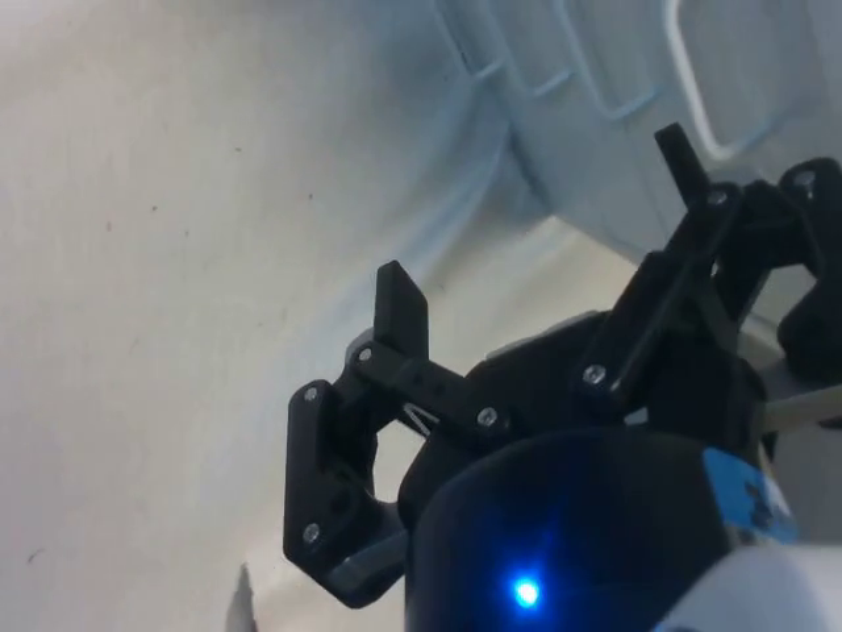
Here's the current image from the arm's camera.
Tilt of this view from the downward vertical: 30°
